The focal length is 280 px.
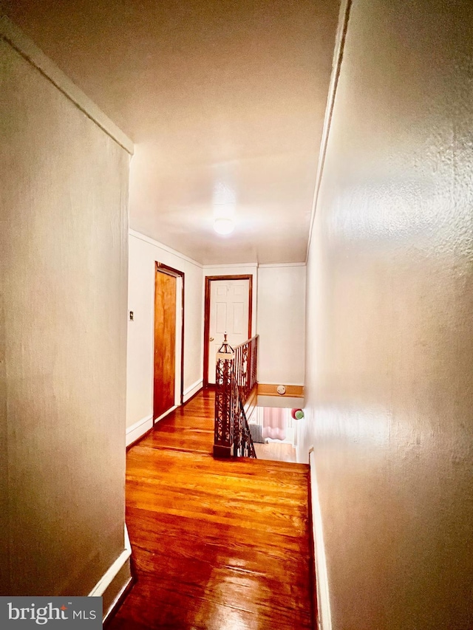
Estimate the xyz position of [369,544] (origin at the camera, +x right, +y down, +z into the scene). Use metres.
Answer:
(0.27, 0.46, 0.57)

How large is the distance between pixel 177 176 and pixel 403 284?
1841 mm

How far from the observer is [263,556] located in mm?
1585

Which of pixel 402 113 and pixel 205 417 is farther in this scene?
pixel 205 417

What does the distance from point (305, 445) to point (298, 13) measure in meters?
4.54

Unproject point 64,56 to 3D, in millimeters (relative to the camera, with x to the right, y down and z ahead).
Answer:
(-610, -919, 1002)

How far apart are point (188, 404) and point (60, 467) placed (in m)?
3.53

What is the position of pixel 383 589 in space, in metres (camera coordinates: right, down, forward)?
(0.25, 0.47, 0.48)

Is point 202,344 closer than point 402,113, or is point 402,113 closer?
point 402,113

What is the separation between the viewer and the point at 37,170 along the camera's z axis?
3.19ft

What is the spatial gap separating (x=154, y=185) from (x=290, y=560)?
251cm

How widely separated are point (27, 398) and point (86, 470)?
46 centimetres

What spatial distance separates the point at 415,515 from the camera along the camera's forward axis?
37cm

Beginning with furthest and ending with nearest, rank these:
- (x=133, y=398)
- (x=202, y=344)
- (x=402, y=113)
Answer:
(x=202, y=344), (x=133, y=398), (x=402, y=113)

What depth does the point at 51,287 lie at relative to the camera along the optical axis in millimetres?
1044

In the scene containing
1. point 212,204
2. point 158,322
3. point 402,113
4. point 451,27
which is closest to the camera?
point 451,27

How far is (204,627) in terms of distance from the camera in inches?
48.6

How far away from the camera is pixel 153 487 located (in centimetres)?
224

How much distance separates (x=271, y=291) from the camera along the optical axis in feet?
17.0

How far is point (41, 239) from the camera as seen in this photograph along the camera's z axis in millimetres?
1001

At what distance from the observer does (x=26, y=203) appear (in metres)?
0.94

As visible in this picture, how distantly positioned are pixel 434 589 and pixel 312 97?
1.50 metres

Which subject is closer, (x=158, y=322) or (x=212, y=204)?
(x=212, y=204)
